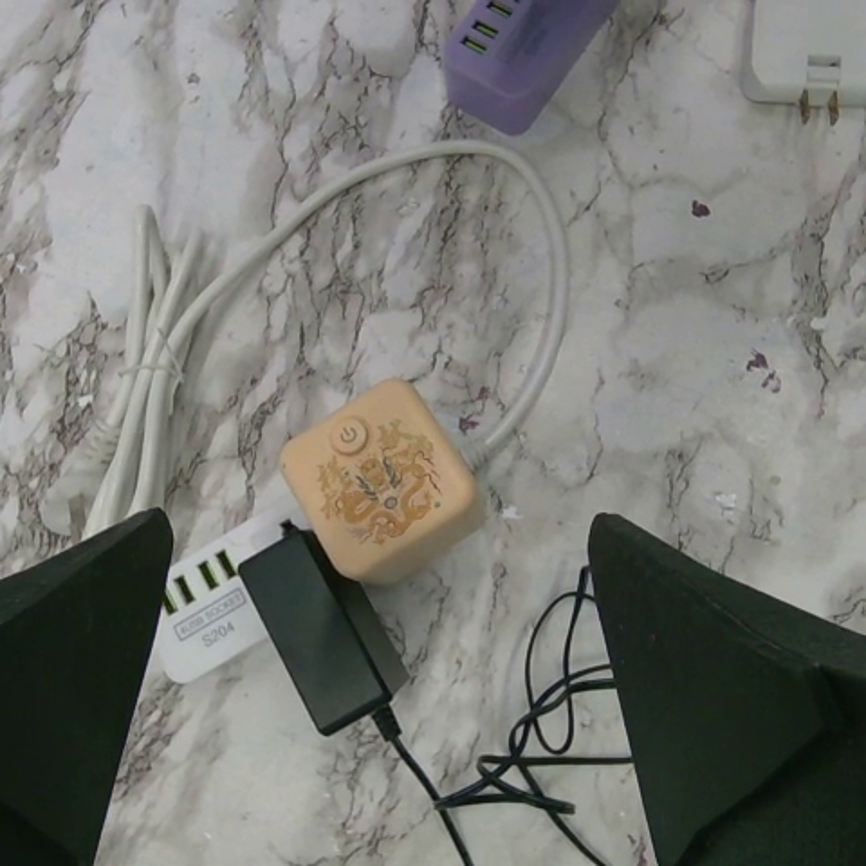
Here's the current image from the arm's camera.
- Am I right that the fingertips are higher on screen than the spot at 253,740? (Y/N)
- Y.
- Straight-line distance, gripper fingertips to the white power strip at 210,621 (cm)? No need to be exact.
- 19 centimetres.
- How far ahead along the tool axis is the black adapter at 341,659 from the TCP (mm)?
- 22 millimetres.
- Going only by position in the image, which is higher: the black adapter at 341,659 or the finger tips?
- The finger tips.
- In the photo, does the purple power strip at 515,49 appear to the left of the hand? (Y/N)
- N.
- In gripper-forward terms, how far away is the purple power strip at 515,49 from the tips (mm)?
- 272 millimetres.
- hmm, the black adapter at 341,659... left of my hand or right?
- Left.
